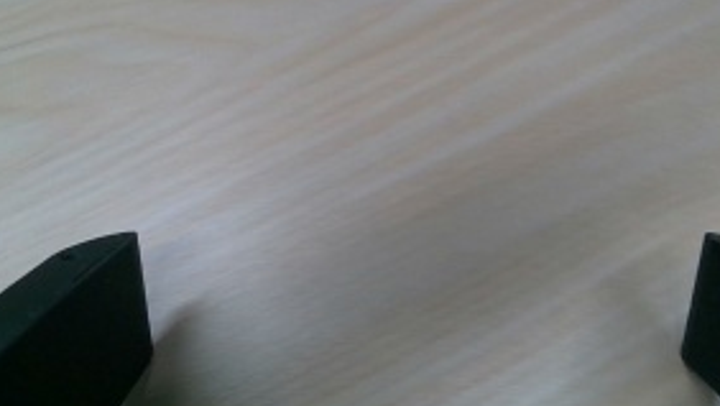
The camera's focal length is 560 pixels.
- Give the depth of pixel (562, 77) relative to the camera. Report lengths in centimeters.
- 17.6 cm
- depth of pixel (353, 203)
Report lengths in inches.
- 6.2 in
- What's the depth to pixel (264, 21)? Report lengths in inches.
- 7.3 in
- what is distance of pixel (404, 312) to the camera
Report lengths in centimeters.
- 14.4 cm
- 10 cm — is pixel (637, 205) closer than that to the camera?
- No
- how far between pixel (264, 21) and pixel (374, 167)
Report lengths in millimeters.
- 66 mm
